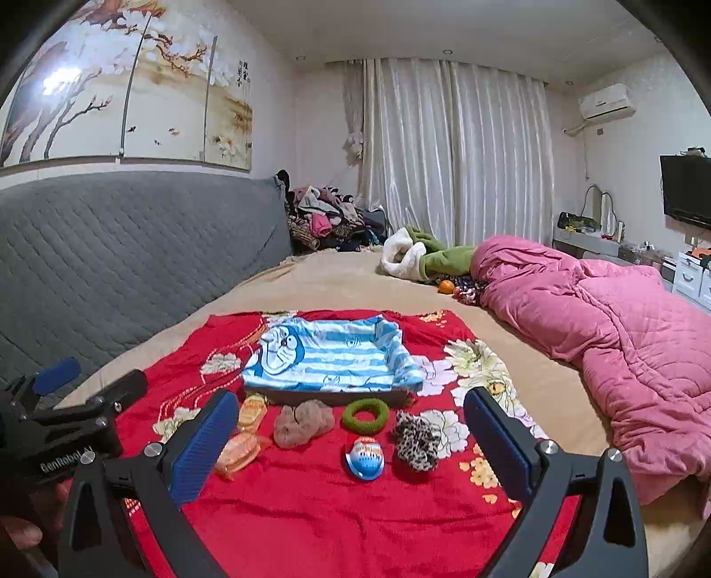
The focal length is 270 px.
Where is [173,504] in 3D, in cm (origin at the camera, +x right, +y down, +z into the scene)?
(-4.4, 4.8, 4.3)

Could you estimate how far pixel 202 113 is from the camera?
1090mm

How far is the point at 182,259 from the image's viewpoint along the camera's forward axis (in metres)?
0.91

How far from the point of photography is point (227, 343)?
664mm

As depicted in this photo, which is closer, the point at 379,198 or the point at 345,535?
the point at 345,535

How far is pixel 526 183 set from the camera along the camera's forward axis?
2.32 meters

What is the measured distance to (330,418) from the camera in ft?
1.30

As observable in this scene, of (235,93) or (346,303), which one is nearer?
(346,303)

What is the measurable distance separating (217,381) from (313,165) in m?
2.74

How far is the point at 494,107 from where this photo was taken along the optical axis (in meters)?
2.04

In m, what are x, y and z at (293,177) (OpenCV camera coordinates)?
(-0.607, -1.374, 2.525)

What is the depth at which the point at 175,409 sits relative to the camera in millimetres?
408

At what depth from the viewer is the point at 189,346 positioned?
25.03 inches

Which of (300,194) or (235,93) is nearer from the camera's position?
(235,93)

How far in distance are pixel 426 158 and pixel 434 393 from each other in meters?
2.62

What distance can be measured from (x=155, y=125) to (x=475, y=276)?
159.3 centimetres

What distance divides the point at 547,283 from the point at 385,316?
0.52m

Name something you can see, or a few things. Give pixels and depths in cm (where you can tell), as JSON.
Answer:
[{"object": "brown scrunchie", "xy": [301, 422], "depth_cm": 37.5}, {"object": "orange", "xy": [445, 287], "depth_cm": 106.5}, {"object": "blue-striped fabric box", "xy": [328, 359], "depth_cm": 60.9}, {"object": "blue egg toy", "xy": [364, 458], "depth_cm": 30.9}, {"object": "red flowered blanket", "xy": [338, 511], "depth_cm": 26.1}, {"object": "pink quilt", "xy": [622, 338]}]
